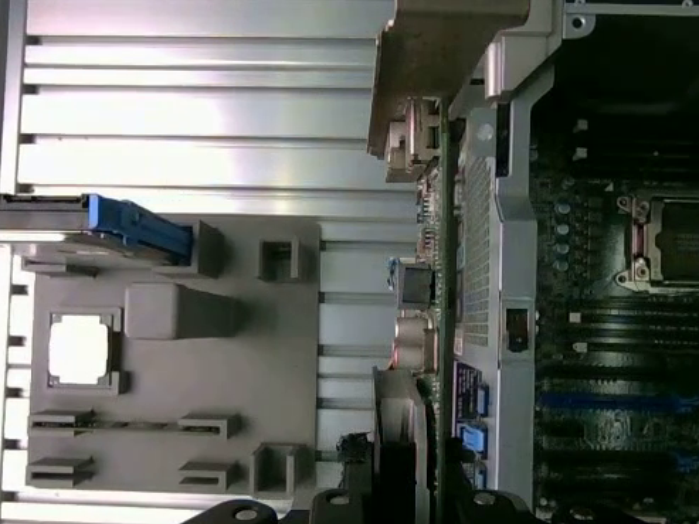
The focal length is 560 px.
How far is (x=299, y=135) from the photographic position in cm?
43.9

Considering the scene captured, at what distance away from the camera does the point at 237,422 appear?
412mm

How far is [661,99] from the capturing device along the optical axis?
1.258 feet

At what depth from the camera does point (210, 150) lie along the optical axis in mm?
443

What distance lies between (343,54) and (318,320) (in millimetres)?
207

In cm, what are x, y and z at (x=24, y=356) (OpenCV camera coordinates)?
(-25.3, 7.4, 43.7)

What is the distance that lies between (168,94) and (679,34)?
1.158 feet

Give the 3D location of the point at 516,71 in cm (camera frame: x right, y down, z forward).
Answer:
(7.8, -8.9, 26.4)

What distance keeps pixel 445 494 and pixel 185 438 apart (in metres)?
0.337

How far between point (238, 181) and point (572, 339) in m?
0.274

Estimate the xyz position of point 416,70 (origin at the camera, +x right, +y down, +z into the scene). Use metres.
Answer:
(0.015, -0.044, 0.130)

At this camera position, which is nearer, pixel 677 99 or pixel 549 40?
pixel 549 40

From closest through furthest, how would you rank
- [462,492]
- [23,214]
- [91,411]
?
[462,492], [23,214], [91,411]

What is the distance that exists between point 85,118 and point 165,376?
214mm

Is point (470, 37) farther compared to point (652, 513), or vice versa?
point (652, 513)

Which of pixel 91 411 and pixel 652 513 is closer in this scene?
pixel 652 513

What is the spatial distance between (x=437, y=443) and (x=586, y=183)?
332mm

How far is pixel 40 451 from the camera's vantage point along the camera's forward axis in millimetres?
418

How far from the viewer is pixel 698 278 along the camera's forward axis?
386mm

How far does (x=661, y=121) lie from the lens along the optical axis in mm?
400

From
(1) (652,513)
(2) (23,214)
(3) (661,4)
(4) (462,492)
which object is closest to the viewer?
(4) (462,492)

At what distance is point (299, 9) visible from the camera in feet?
1.472

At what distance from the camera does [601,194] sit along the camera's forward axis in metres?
0.398
